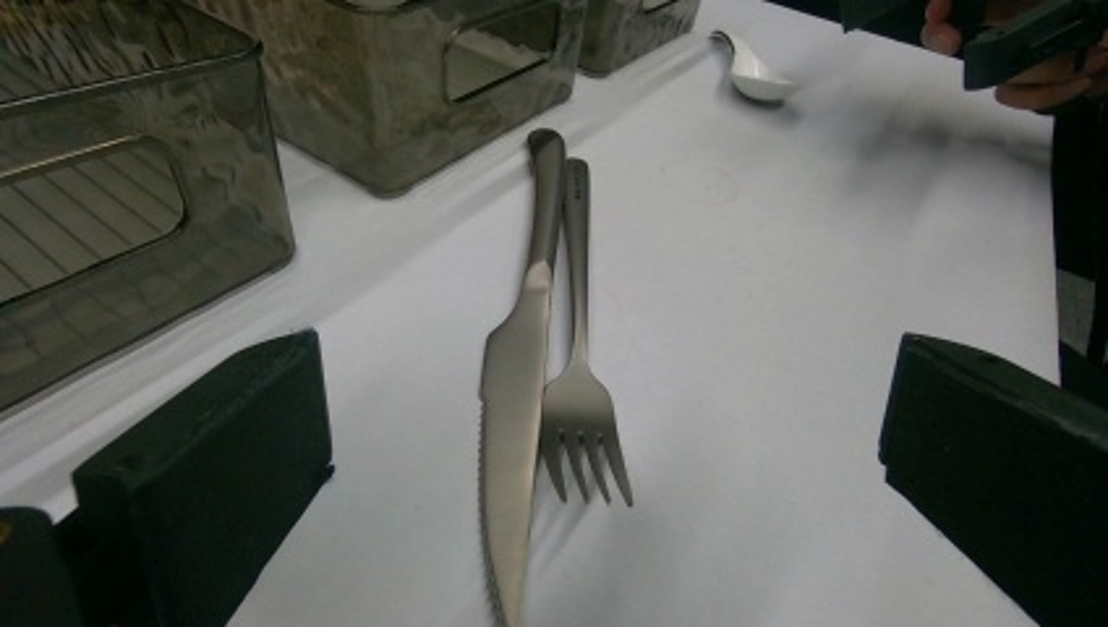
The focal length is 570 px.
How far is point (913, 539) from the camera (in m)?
0.169
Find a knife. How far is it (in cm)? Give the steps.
Pixel: (513, 372)
Endpoints: (484, 373), (544, 379)
Size in the image = √((544 - 484)² + (379 - 373)²) = 60 px
Real size ≈ 2.0 cm
Depth = focal length × real size / size in the image = 570 × 2.0 / 60 = 19.0 cm
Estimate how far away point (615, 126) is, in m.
0.319
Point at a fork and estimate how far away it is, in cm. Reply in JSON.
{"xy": [578, 411], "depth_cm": 17.9}
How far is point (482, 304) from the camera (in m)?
0.210
